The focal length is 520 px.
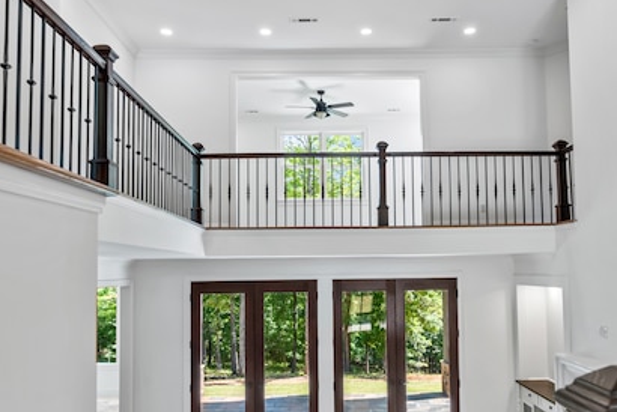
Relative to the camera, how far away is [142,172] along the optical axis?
4.40 metres

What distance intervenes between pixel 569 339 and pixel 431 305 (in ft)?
7.83

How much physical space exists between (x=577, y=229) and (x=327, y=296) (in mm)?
3512

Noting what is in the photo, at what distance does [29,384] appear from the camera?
2.23m

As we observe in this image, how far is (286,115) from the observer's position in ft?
35.1

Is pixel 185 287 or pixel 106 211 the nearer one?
pixel 106 211

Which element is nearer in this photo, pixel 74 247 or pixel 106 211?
pixel 74 247

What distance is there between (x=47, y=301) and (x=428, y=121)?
20.4 feet

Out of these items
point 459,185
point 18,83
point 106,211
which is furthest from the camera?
point 459,185

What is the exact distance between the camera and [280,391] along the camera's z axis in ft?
24.3

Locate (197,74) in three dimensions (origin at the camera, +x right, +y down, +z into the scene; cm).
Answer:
(-159, -190, 781)

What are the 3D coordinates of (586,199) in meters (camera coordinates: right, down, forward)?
(2.87, -0.07, 5.23)

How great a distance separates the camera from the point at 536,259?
656 centimetres

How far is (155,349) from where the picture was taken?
24.3 ft

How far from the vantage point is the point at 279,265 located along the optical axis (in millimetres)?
7562

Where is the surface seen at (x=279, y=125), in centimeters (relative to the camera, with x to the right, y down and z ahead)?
(-58, -164, 1089)

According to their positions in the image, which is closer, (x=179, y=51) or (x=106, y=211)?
(x=106, y=211)

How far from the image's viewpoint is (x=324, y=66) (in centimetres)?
785

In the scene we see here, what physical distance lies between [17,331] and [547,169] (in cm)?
704

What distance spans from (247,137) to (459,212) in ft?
17.4

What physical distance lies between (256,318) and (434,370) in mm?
2727

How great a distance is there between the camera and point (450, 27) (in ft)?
23.0

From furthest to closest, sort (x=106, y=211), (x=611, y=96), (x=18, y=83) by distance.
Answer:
(x=611, y=96) > (x=106, y=211) > (x=18, y=83)
